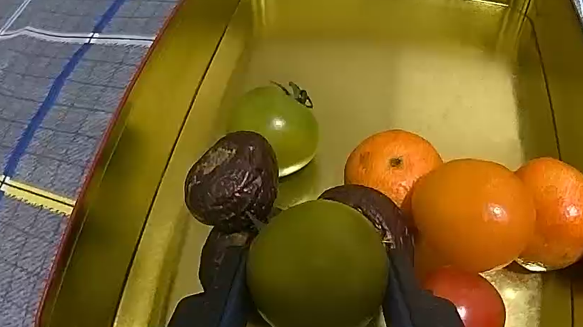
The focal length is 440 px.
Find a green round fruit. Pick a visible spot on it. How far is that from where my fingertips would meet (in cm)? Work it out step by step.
Where the fingertips would meet: at (312, 259), depth ~ 13.1 cm
Green round fruit: at (317, 262), depth ~ 9.9 cm
Ahead = object depth - fingertip depth = 9.9 - 13.1 = -3.2 cm
Right of the fingertips ~ 0.1 cm
Down from the fingertips ~ -0.8 cm
Straight-line distance = sqrt(ahead**2 + right**2 + down**2) = sqrt((-3.2)**2 + 0.1**2 + (-0.8)**2) = 3.3 cm
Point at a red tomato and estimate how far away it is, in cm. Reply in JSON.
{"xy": [472, 294], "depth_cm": 12.3}
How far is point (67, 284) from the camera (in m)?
0.118
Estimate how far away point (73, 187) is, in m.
0.187
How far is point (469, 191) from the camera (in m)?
0.123
